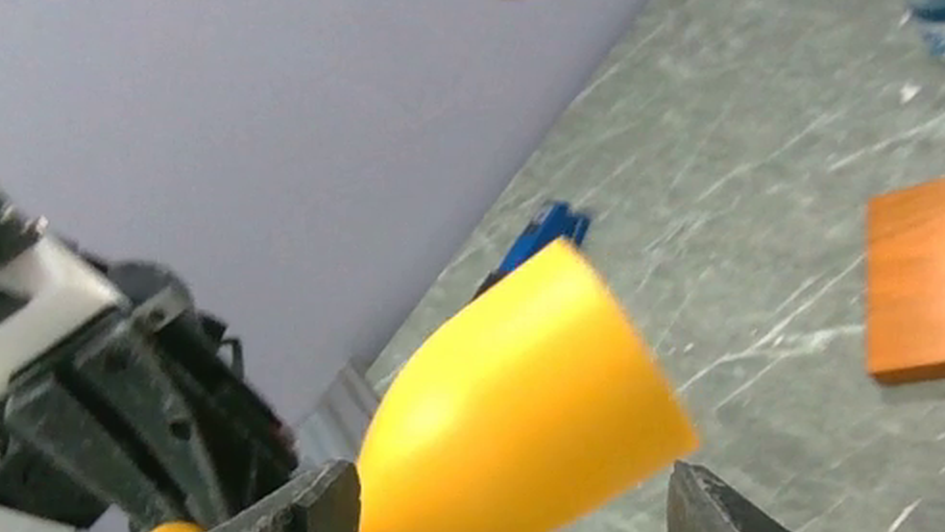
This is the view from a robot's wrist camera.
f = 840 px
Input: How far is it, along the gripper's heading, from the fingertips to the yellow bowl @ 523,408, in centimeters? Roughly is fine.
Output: 6 centimeters
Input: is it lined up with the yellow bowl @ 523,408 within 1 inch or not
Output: no
